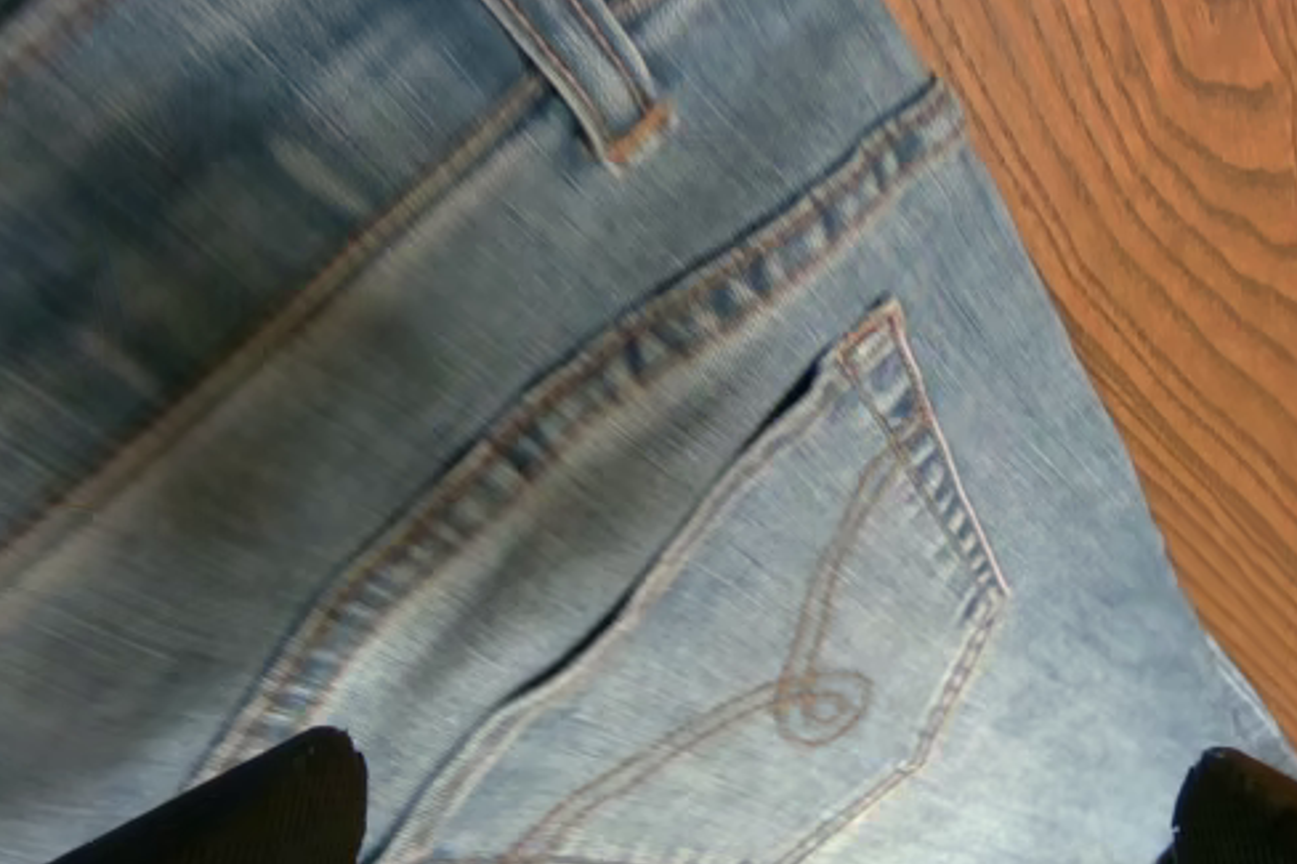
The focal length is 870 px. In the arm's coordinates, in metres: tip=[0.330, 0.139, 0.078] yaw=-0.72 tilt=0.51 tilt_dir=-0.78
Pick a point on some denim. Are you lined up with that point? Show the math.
Denim: pixel (522, 434)
Where the gripper would land: (540, 457)
Gap right in the image ≈ -0.003 m
Gap up in the image ≈ 0.005 m
Image right, in the arm's axes = (cos(yaw), sin(yaw)) = (cos(-0.72), sin(-0.72)) = (0.752, -0.659)
Image up, in the arm's axes = (-sin(yaw), cos(yaw)) = (0.659, 0.752)
Move = gap right · image right + gap up · image up = -0.003 · (0.752, -0.659) + 0.005 · (0.659, 0.752) = (0.001, 0.006) m
New position = tip + move = (0.330, 0.139) + (0.001, 0.006) = (0.331, 0.145) m
Length of the move = √(0.001² + 0.006²) = 0.006 m
Lined up (within 0.02 m)? 0.006 < 0.02, so yes
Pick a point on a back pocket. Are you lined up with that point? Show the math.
Back pocket: pixel (748, 711)
Where the gripper would land: (540, 457)
Gap right in the image ≈ 0.045 m
Gap up in the image ≈ -0.084 m
Image right, in the arm's axes = (cos(yaw), sin(yaw)) = (cos(-0.72), sin(-0.72)) = (0.752, -0.659)
Image up, in the arm's axes = (-sin(yaw), cos(yaw)) = (0.659, 0.752)
Move = gap right · image right + gap up · image up = 0.045 · (0.752, -0.659) + (-0.084) · (0.659, 0.752) = (-0.022, -0.093) m
New position = tip + move = (0.330, 0.139) + (-0.022, -0.093) = (0.308, 0.046) m
Length of the move = √((-0.022)² + (-0.093)²) = 0.096 m
Lined up (within 0.02 m)? 0.096 ≥ 0.02, so no
